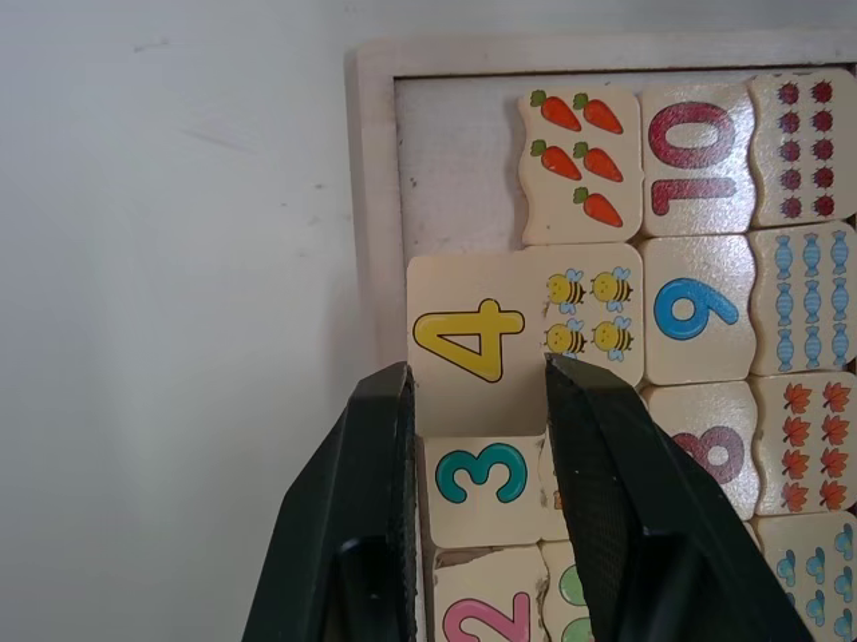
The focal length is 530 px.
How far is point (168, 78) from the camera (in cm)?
12.0
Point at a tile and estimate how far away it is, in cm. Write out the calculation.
Location: (698, 126)
Edge pixels: (696, 86), (700, 234)
Size in pixels = sqrt((700 - 696)**2 + (234 - 86)**2) = 148 px
Real size ~ 3.5 cm
Distance from the camera = focal length * real size / size in pixels = 530 * 3.5 / 148 = 12.5 cm
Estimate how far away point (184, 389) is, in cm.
12.4
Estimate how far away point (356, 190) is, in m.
0.123
